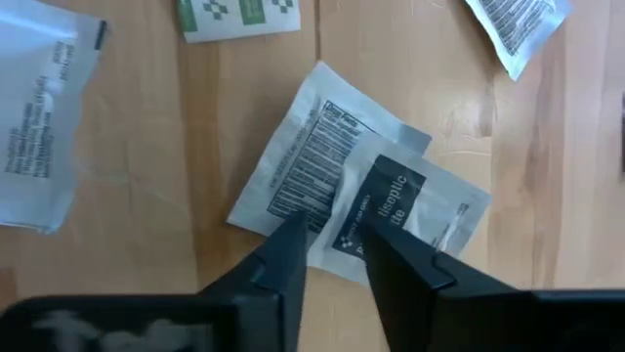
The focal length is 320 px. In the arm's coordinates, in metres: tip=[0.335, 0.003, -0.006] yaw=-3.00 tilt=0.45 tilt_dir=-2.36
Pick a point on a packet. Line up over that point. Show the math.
Packet: at (395, 189)
Going straight down, the gripper lands at: (341, 227)
Error right in the picture ≈ 0.016 m
Error up in the picture ≈ 0.013 m
Picture right, in the arm's axes = (cos(yaw), sin(yaw)) = (cos(-3.00), sin(-3.00)) = (-0.990, -0.141)
Picture up, in the arm's axes = (-sin(yaw), cos(yaw)) = (0.141, -0.990)
Move = error right × picture right + error up × picture up = 0.016 × (-0.990, -0.141) + 0.013 × (0.141, -0.990) = (-0.014, -0.015) m
New position = tip + move = (0.335, 0.003) + (-0.014, -0.015) = (0.321, -0.012) m
Distance to move = √((-0.014)² + (-0.015)²) = 0.021 m
Lined up to begin with (within 0.02 m)? 0.021 ≥ 0.02, so no
